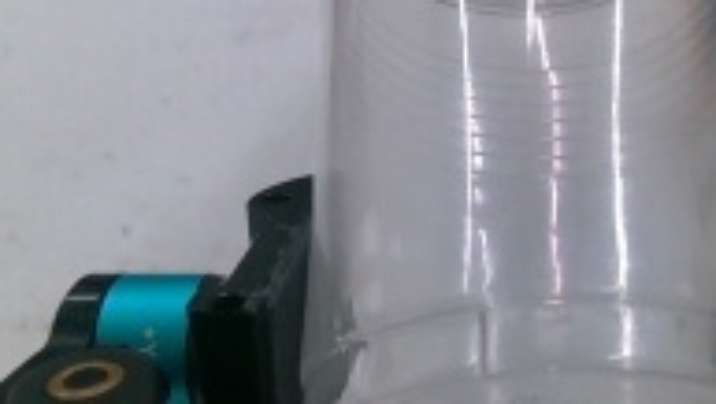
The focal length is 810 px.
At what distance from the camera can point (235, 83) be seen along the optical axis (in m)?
0.365

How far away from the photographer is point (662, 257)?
2.82 inches

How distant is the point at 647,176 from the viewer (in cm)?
7.4

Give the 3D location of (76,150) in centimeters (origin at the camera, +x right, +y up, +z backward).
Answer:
(-10.5, 1.9, -32.2)

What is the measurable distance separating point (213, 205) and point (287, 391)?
217 millimetres

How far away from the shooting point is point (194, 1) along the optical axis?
42.7cm

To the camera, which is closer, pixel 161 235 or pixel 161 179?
pixel 161 235

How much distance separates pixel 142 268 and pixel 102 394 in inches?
8.04

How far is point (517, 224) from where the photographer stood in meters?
0.075

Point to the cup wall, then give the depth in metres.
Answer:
[550, 157], 0.075 metres

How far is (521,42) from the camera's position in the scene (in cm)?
7.9

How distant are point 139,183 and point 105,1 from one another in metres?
0.156

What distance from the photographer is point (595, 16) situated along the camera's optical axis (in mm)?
78

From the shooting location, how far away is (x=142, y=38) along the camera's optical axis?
15.53 inches

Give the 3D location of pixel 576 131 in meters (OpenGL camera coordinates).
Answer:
(0.021, 0.007, -0.075)

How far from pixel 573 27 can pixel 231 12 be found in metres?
0.359

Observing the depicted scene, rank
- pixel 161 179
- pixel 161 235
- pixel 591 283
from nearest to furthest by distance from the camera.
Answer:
pixel 591 283 < pixel 161 235 < pixel 161 179
